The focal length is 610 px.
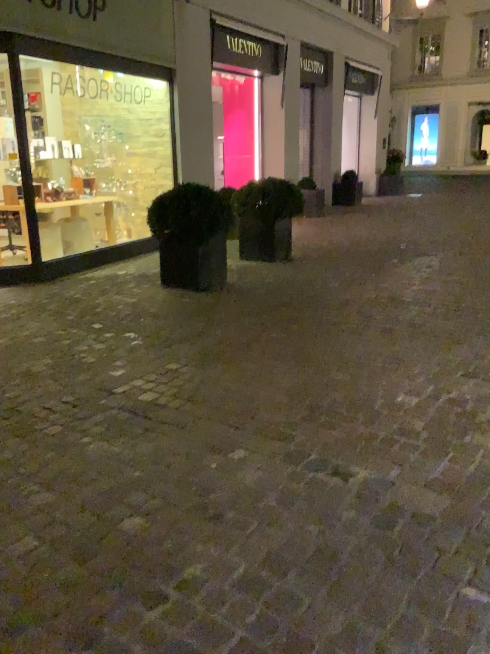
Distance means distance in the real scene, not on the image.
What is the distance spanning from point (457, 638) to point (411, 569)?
1.02 ft

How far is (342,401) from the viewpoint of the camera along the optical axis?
336 cm

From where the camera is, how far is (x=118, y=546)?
2.16 meters

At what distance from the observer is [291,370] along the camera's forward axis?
12.7ft

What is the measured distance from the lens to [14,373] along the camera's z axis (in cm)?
394

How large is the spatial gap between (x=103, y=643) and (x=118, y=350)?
109 inches

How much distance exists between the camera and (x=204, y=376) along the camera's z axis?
3816mm

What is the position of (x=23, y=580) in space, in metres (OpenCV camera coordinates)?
(-0.73, 0.83, 2.00)

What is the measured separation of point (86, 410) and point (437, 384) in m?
2.01

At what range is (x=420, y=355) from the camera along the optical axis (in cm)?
405

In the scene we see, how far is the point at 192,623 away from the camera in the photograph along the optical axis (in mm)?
1800

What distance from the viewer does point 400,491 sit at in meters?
2.50

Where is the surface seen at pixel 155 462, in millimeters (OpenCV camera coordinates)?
(-405, 615, 2766)

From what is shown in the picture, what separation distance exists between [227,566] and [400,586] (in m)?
0.56

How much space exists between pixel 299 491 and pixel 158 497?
58cm

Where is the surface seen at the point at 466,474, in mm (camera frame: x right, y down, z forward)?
(943, 627, 2611)

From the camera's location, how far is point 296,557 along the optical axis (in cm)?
209

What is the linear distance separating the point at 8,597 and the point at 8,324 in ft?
11.1
